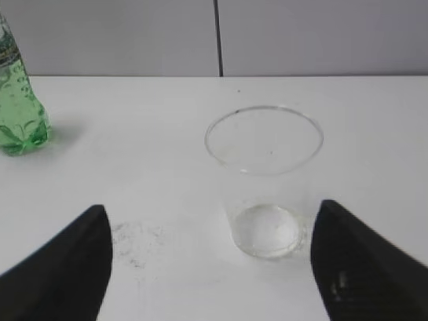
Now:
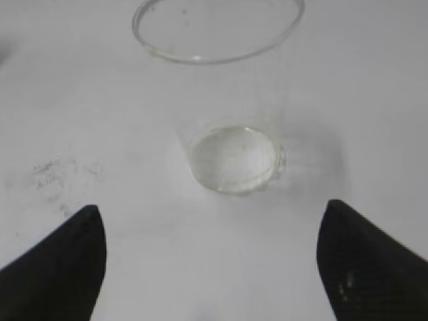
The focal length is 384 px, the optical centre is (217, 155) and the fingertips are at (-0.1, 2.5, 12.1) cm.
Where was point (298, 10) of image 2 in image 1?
[319, 139]
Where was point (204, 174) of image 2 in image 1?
[243, 241]
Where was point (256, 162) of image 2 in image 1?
[284, 234]
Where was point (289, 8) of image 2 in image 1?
[312, 133]
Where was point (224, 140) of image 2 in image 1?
[259, 215]
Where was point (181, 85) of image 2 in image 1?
[234, 180]
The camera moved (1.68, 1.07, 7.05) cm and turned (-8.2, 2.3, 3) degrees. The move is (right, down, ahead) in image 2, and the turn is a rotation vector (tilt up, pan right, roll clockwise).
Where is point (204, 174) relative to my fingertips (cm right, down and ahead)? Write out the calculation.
In image 1: (243, 241)
Lens distortion: small
Without the rotation = (243, 241) rotated by (8.2, -2.3, -3) degrees = (230, 184)
Shift in x = 230 − 204 = 26 px
Pixels from centre = 230 − 217 = 13 px
Depth = (focal length × move right − pixels from centre × move ahead) ÷ shift = (384 × 1.68 − 13 × 7.05) ÷ 26 = (645.12 − 91.65) ÷ 26 = 553.47 ÷ 26 = 21.3 cm
Right of the camera = (x − centre x) × depth ÷ focal length = (204 − 217) × 21.3 ÷ 384 = -0.7 cm
Down from the camera = (y − centre y) × depth ÷ focal length = (174 − 155) × 21.3 ÷ 384 = 1.1 cm
Offset = (right, down, depth) − fingertips = (-0.7, 1.1, 21.3) − (-0.1, 2.5, 12.1) = (-0.6, -1.4, 9.2) cm
Between the fingers? no
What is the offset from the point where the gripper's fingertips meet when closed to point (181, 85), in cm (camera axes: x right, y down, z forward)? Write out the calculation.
In image 1: (234, 180)
Lens distortion: small
Without the rotation = (234, 180) rotated by (8.2, -2.3, -3) degrees = (218, 124)
Shift in y = 124 − 85 = 39 px
Pixels from centre = 124 − 155 = -31 px
Depth = (focal length × move down − pixels from centre × move ahead) ÷ shift = (384 × 1.07 − (-31) × 7.05) ÷ 39 = (410.88 − (-218.55)) ÷ 39 = 629.43 ÷ 39 = 16.1 cm
Right of the camera = (x − centre x) × depth ÷ focal length = (181 − 217) × 16.1 ÷ 384 = -1.5 cm
Down from the camera = (y − centre y) × depth ÷ focal length = (85 − 155) × 16.1 ÷ 384 = -2.9 cm
Offset = (right, down, depth) − fingertips = (-1.5, -2.9, 16.1) − (-0.1, 2.5, 12.1) = (-1.4, -5.4, 4.0) cm
Between the fingers? no
